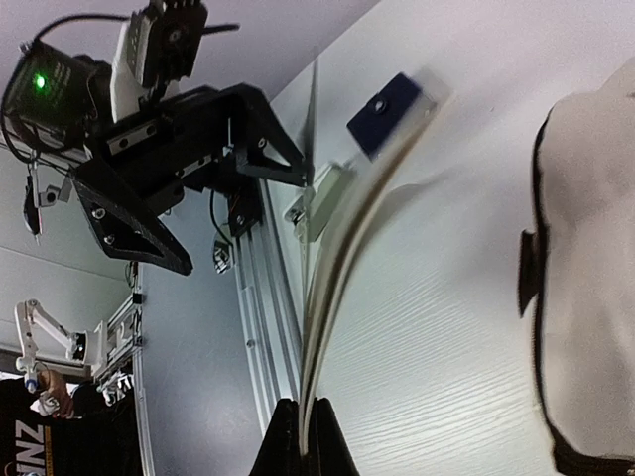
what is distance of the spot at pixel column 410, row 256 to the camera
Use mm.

Approximately 341 mm.

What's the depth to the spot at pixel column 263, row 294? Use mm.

Approximately 469 mm.

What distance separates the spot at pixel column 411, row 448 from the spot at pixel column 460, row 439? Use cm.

Approximately 5.1 cm.

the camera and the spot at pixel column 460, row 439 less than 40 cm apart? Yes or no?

Yes.

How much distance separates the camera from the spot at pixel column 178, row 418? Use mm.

Approximately 553 mm.

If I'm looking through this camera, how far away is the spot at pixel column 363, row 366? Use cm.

Approximately 34.2 cm.

